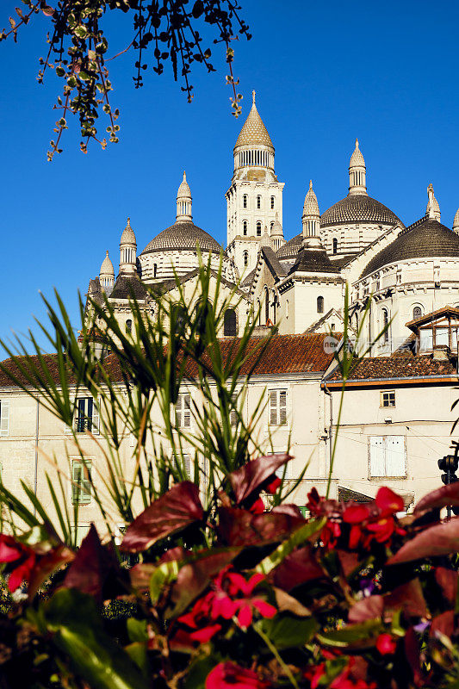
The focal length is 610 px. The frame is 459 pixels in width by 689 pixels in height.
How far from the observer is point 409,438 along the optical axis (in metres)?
19.9

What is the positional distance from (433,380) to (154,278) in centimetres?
5658

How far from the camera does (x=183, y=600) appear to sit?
1.19 meters

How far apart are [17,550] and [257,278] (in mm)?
56255

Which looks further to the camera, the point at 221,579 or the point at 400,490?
the point at 400,490

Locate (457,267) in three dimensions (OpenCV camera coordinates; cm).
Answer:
(1745, -589, 4694)

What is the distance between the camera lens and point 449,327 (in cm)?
2378

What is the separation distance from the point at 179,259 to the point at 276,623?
7940 cm

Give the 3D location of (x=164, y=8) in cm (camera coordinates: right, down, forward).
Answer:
(-45, -235, 429)

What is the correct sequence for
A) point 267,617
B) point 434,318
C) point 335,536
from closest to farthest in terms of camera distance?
point 267,617, point 335,536, point 434,318

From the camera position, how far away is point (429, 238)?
48.6 m

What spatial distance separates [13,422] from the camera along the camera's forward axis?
22859mm

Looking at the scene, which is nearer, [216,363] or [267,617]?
[267,617]

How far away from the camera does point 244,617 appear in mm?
1146

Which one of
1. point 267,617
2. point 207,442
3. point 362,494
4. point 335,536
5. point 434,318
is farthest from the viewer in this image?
point 434,318

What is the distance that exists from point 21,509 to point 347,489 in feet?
63.0

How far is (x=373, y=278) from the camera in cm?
5078

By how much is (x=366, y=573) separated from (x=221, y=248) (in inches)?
40.0

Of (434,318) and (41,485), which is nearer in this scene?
(41,485)

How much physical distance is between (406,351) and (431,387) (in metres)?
5.70

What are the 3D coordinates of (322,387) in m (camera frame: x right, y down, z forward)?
(3.20, 1.50, 21.14)

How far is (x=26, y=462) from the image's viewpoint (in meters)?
22.3

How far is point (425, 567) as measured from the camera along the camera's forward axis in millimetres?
1819
